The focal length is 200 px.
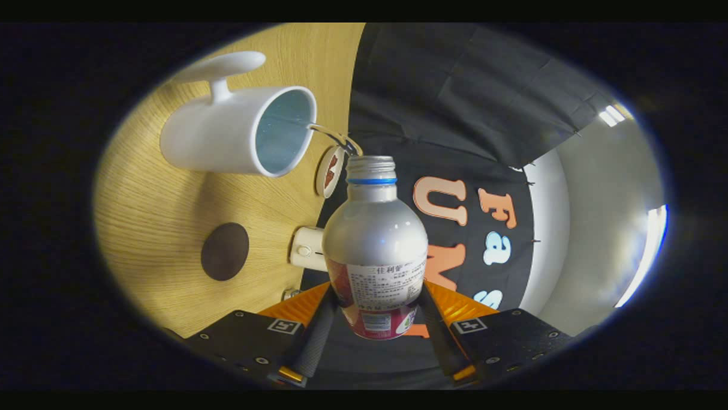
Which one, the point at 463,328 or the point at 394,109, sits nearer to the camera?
the point at 463,328

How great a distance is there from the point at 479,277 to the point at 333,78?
3.617 ft

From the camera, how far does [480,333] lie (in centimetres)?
5.6

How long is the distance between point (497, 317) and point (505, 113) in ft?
3.328

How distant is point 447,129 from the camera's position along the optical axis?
0.892 meters

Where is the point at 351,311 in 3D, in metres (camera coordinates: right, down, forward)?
(-0.009, 0.082, 0.115)

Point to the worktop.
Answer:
(158, 218)

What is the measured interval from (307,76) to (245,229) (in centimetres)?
31.3

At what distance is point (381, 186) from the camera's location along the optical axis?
10.3 cm

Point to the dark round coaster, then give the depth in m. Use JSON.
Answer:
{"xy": [224, 251], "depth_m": 0.203}

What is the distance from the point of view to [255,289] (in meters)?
0.313

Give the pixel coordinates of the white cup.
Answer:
[238, 131]

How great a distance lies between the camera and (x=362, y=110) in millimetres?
861

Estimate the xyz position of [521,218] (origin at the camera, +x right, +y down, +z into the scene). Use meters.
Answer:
(0.949, 0.081, 0.908)

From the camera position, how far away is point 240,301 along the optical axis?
0.826 ft

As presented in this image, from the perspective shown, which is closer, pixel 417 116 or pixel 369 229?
pixel 369 229

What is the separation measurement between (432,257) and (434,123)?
75.5cm

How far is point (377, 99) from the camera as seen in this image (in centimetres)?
79.3

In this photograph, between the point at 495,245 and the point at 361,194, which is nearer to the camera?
the point at 361,194

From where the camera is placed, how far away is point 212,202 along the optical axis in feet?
0.554
